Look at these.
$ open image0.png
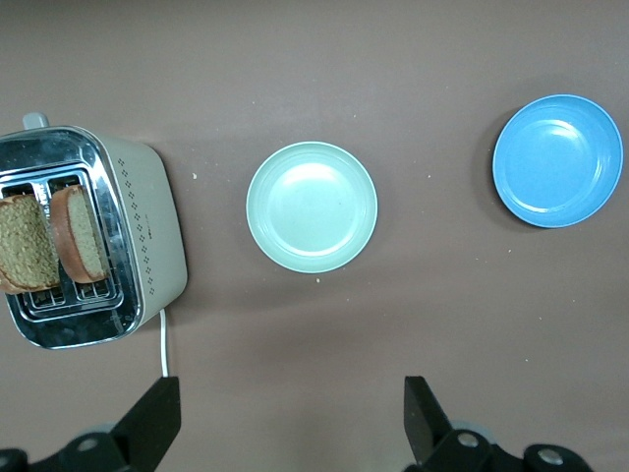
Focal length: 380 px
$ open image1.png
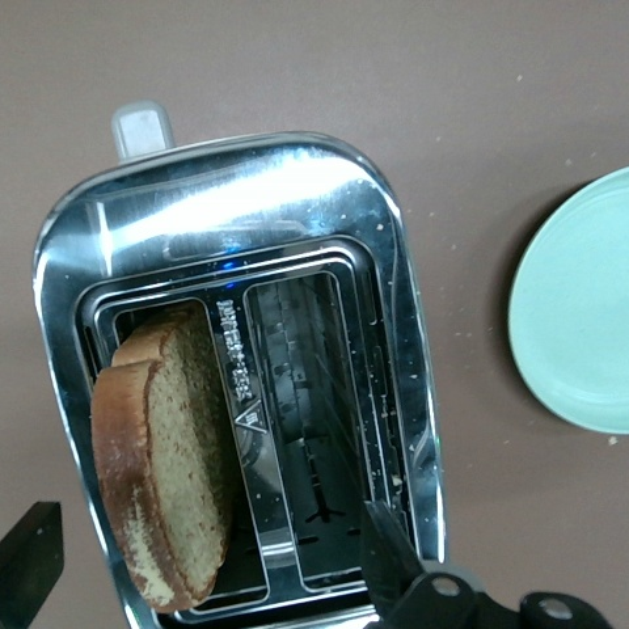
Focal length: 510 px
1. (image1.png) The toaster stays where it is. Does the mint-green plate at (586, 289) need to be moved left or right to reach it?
Left.
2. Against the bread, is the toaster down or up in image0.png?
Up.
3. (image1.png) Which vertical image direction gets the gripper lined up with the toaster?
Up.
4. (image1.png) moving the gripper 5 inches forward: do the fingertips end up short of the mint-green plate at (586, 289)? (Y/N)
Y.
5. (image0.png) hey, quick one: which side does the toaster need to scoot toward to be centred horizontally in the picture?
Right.
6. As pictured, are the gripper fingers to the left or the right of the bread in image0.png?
Right.
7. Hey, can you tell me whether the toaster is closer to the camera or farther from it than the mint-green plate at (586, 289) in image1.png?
Closer.
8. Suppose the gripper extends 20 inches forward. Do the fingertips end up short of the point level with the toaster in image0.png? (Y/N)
N.
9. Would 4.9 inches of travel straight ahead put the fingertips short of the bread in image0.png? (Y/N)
Y.
